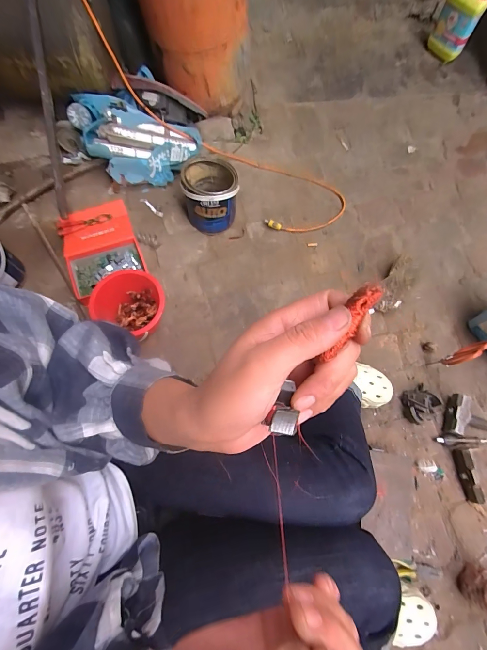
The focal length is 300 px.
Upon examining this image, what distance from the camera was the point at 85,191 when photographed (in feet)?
3.465

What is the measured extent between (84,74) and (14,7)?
189 millimetres

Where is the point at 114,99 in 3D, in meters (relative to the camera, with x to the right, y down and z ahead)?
(-0.390, -0.671, 0.958)

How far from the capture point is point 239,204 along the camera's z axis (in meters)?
1.025

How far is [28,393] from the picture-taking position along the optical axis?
246 millimetres

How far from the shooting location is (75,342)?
30.1 cm

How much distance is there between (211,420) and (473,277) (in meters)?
1.030

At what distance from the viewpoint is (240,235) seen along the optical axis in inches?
38.53

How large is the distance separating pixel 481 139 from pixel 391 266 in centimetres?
64.7

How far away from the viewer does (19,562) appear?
197mm

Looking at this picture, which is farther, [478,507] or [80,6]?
[80,6]

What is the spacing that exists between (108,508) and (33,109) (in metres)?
1.318

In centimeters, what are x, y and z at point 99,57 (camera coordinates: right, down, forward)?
(-42.4, -78.0, 94.6)

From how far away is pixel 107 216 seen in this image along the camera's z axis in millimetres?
1001

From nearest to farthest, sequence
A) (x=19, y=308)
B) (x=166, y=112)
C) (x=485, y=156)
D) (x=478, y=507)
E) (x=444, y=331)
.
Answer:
(x=19, y=308)
(x=478, y=507)
(x=444, y=331)
(x=166, y=112)
(x=485, y=156)

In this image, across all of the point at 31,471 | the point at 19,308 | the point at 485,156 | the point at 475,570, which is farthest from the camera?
the point at 485,156

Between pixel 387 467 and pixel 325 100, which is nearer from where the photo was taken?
pixel 387 467

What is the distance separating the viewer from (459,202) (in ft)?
3.298

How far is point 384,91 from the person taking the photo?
1.165 meters

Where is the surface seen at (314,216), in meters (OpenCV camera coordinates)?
(0.233, -0.346, 1.004)

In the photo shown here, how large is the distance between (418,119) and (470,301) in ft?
2.289

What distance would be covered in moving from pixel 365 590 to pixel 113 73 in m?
1.327

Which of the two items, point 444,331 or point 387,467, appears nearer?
point 387,467
